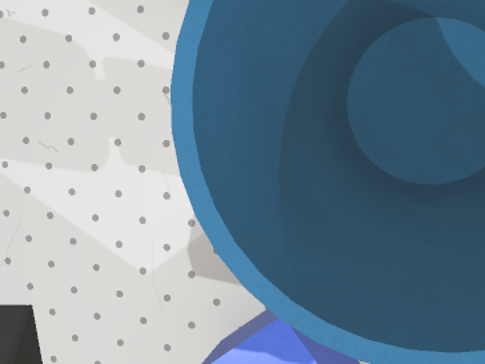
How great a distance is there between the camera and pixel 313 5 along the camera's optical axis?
4.90 inches

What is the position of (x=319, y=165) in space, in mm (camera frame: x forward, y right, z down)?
(144, 15, -3)

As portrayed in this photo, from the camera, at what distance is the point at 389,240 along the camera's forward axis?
0.132 m

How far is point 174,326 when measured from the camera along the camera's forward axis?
20.5 cm

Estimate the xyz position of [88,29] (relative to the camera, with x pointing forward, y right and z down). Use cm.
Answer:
(20.2, -4.3, -4.3)

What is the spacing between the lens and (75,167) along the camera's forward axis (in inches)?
8.16

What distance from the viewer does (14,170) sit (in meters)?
0.212

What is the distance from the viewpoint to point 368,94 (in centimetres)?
18.1

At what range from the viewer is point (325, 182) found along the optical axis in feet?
0.464

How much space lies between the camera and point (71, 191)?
20.8cm

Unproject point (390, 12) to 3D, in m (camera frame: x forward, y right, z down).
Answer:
(0.162, 0.033, -0.038)

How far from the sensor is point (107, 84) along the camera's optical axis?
0.202 m
